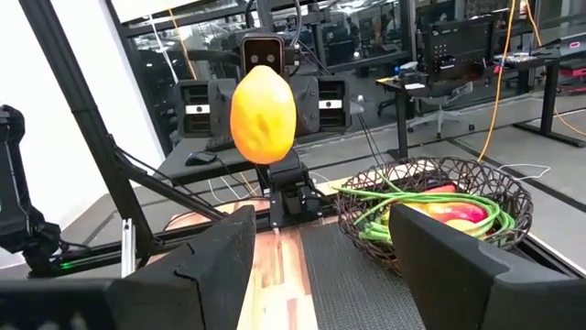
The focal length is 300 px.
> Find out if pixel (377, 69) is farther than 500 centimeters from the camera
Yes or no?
no
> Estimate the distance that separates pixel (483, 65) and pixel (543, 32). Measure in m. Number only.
2.550
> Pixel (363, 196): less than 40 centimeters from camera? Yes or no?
no
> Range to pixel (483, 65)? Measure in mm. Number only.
2143
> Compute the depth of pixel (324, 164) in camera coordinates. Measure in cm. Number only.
314.3
